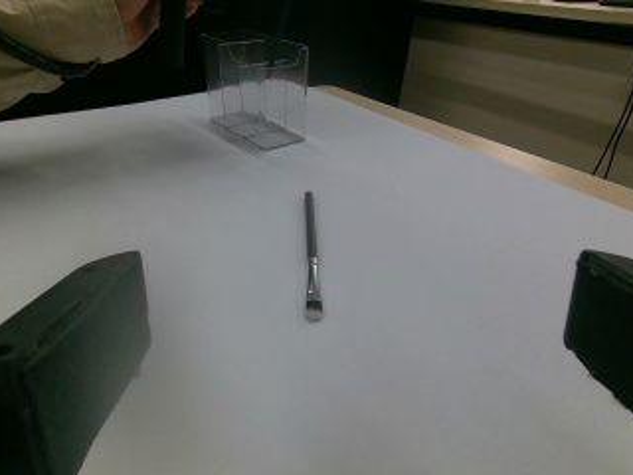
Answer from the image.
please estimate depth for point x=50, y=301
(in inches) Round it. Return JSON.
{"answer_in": 3}
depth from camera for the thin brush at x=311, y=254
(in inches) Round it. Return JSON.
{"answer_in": 12}
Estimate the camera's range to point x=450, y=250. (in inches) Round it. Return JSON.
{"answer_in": 12}
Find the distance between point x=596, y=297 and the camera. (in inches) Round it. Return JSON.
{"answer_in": 3}
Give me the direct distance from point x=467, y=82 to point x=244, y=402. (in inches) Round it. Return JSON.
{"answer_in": 62}
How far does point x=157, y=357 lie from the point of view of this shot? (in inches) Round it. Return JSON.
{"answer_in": 9}
